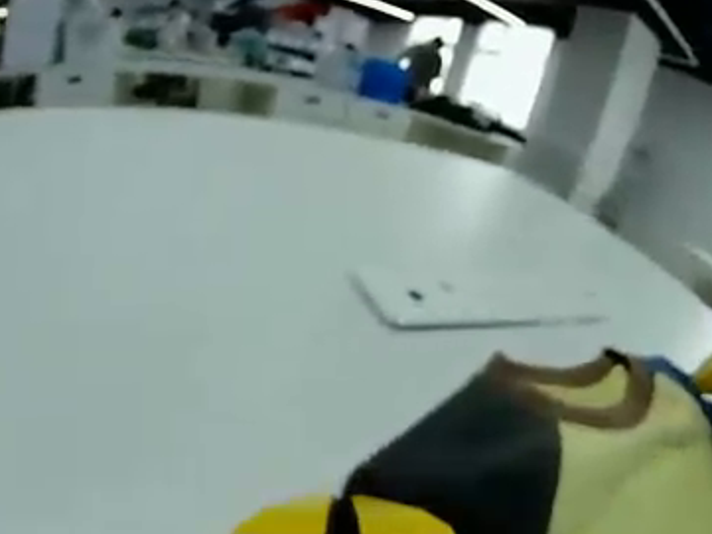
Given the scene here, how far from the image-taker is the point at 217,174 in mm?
372

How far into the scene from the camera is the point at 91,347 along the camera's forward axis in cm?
14.4

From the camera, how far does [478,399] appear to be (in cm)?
17.6

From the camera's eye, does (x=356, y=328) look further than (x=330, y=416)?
Yes

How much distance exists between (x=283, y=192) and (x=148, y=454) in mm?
286

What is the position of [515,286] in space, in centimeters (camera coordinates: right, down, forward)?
(12.9, 1.3, 32.2)

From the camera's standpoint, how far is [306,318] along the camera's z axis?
0.674ft

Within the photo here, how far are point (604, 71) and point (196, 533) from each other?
450.7cm

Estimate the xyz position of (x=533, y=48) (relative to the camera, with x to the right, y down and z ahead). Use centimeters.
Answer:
(222.4, -281.5, 443.9)

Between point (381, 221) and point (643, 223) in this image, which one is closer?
point (381, 221)

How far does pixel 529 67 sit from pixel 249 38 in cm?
353.4

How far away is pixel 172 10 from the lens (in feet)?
14.971

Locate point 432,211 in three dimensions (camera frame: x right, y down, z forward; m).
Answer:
(0.082, -0.060, 0.445)

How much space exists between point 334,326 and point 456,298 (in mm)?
101

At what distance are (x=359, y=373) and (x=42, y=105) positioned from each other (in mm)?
1990

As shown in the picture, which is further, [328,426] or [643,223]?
[643,223]

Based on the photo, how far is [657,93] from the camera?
3.518 meters

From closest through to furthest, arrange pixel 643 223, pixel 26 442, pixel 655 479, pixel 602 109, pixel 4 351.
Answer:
pixel 26 442 < pixel 4 351 < pixel 655 479 < pixel 602 109 < pixel 643 223

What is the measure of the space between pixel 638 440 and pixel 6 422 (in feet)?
0.944

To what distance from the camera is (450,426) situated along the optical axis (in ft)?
0.518

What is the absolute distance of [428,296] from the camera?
0.262 meters

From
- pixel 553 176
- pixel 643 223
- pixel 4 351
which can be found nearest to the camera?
pixel 4 351

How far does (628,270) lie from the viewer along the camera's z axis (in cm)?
54.0
